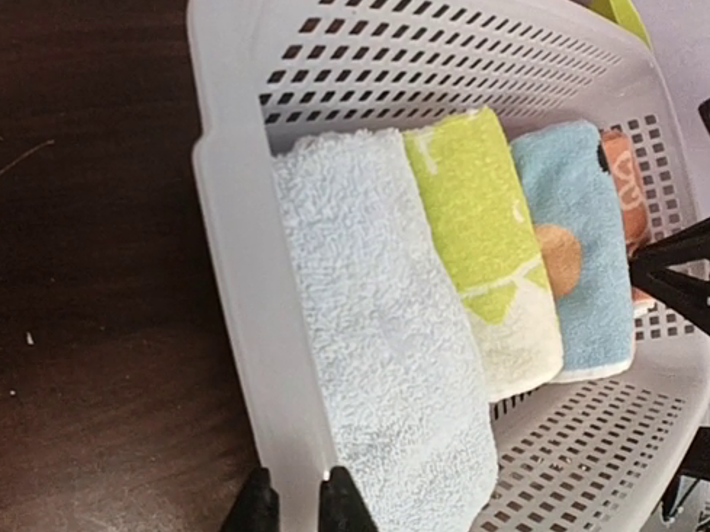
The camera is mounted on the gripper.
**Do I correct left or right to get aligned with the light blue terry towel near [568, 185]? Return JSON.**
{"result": "right"}

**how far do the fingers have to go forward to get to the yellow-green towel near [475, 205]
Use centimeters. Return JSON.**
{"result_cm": 12.1}

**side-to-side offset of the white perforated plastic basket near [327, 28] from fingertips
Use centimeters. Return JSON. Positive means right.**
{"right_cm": 0.9}

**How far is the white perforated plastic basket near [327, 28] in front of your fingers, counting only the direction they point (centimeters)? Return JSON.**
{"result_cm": 10.1}

